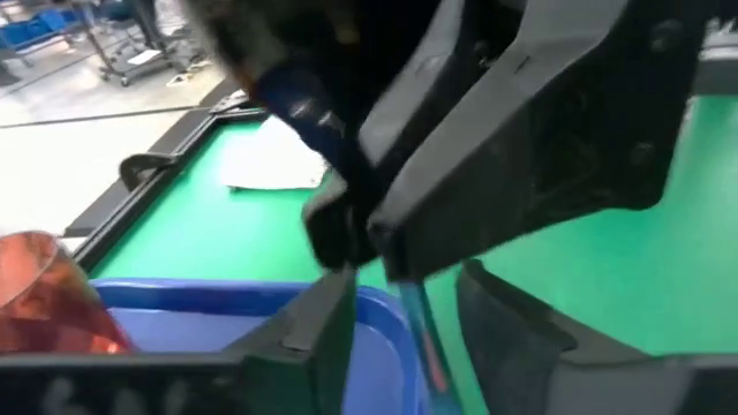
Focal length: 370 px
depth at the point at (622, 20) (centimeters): 6.5
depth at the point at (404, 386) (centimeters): 25.9
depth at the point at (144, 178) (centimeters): 54.1
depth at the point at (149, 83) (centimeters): 407.2
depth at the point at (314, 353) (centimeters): 5.9
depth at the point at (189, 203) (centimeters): 48.8
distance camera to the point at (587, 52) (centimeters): 6.8
